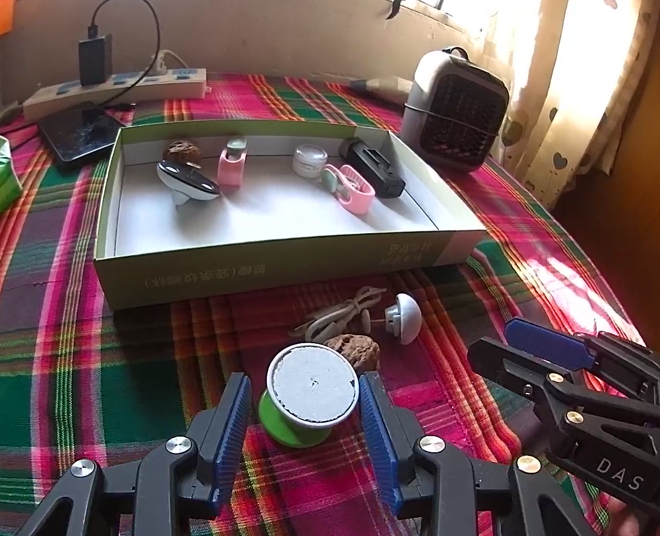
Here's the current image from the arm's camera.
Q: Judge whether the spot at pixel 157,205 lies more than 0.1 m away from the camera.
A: Yes.
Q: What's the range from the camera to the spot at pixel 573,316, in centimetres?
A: 24.8 cm.
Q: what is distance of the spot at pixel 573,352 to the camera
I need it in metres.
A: 0.141 m.
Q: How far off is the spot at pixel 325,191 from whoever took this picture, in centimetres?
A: 25.4 cm.
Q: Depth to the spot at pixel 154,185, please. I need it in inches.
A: 8.2 in.
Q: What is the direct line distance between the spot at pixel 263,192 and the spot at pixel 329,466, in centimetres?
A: 18.5 cm.
